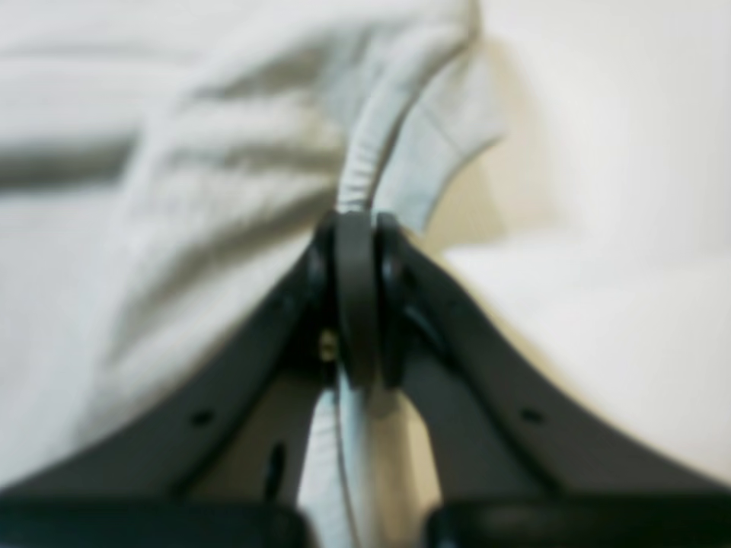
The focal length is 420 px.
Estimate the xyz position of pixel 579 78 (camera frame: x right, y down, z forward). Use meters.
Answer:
(0.061, -0.056, 0.119)

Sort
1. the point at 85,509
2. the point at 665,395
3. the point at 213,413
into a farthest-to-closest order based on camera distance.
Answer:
the point at 665,395, the point at 213,413, the point at 85,509

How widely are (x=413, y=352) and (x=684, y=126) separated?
103 mm

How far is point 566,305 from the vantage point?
114mm

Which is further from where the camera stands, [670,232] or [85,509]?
[670,232]

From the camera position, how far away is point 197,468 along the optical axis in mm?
50

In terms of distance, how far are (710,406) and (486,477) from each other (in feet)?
0.293

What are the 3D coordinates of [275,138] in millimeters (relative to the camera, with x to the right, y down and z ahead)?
(-27, -40, 124)

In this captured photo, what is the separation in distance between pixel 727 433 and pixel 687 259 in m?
0.048

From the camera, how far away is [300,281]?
9.2 centimetres

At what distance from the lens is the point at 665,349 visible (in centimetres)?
11.2

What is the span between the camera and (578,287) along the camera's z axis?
0.374 feet

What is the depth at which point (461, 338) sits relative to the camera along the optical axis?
75 mm

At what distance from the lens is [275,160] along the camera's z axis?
12.5 centimetres

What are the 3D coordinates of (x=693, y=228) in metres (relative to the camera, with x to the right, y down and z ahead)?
(0.092, -0.013, 0.114)

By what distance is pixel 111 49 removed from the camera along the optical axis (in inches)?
5.08

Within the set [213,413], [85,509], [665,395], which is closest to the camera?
[85,509]

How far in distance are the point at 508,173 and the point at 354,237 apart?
0.052 metres

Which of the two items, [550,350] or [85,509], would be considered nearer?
[85,509]

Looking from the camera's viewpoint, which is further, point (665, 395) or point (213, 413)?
point (665, 395)

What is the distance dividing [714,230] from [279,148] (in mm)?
126

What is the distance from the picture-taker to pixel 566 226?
4.55 inches

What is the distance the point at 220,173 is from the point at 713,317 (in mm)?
146
